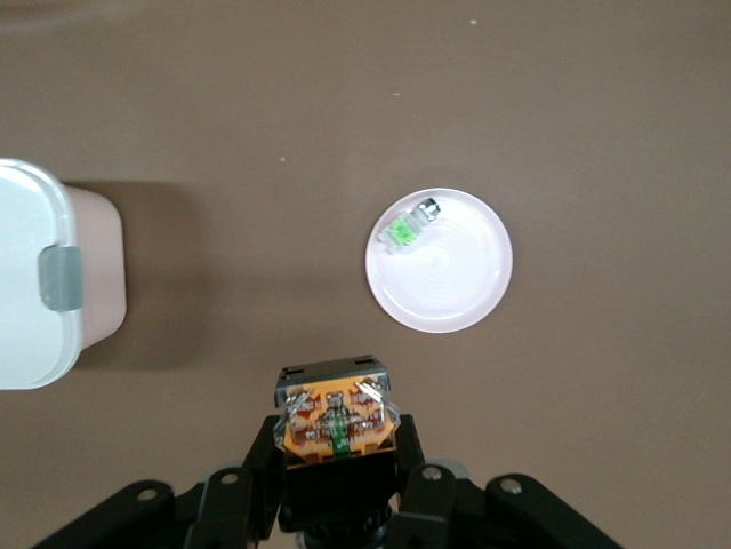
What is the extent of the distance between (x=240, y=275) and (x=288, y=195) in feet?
0.411

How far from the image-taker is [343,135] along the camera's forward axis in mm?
570

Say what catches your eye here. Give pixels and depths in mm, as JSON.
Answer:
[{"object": "switch", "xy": [337, 416], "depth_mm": 138}]

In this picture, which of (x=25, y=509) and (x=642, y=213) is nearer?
(x=642, y=213)

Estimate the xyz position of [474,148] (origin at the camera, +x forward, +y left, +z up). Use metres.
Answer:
(0.565, -0.136, 0.164)

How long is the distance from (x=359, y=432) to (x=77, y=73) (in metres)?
0.659

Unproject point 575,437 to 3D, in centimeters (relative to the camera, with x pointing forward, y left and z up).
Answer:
(59.8, -28.2, -21.9)

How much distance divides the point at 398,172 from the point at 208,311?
31.6cm

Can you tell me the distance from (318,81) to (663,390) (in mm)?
610

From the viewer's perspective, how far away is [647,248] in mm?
568

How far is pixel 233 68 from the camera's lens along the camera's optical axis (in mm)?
567

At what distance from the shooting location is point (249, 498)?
0.108 m

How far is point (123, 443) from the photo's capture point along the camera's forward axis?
62.8 centimetres

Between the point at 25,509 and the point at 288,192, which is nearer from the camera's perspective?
the point at 288,192

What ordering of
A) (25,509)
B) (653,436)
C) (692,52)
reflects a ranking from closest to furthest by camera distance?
1. (692,52)
2. (653,436)
3. (25,509)

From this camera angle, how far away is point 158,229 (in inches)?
23.33

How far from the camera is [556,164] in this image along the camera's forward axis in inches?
22.13

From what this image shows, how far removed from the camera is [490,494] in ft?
0.348
